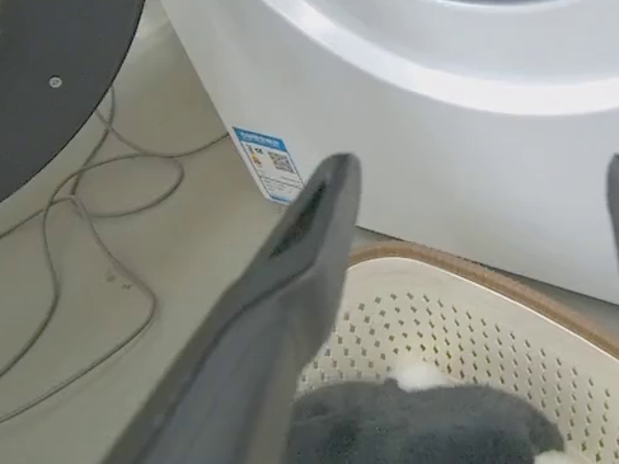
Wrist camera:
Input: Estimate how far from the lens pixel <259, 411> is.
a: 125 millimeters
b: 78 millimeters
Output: b
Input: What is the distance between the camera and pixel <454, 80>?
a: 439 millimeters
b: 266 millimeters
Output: a
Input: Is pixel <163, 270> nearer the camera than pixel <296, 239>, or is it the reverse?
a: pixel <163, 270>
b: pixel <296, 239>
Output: b
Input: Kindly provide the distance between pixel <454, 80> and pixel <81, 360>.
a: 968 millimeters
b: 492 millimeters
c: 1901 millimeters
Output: b
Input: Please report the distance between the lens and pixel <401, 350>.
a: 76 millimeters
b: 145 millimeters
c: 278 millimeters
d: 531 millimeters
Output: d
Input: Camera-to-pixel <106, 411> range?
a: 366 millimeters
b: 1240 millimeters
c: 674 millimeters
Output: c
